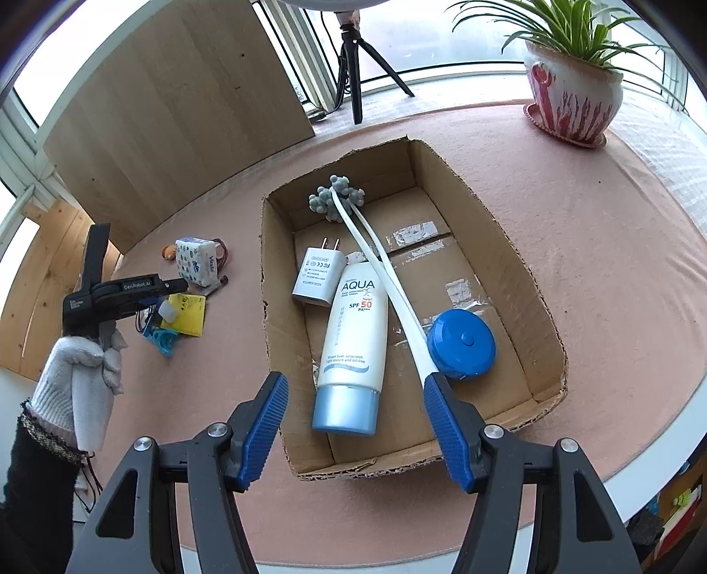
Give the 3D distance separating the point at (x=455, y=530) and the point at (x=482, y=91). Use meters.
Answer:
0.664m
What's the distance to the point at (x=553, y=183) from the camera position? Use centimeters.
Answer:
23.6cm
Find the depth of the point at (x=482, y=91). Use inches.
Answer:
14.7in
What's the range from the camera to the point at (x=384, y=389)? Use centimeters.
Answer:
19.6cm
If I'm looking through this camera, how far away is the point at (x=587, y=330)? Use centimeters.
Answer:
16.6cm
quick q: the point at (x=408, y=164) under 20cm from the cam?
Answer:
no
